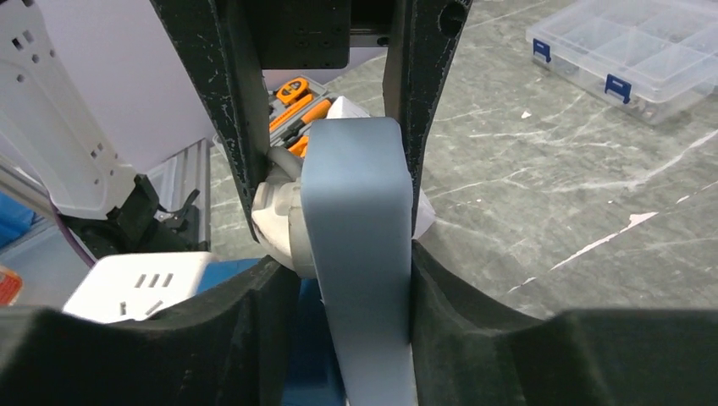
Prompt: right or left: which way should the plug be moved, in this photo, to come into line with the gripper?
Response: Right.

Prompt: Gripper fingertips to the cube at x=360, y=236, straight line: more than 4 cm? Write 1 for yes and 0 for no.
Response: 1

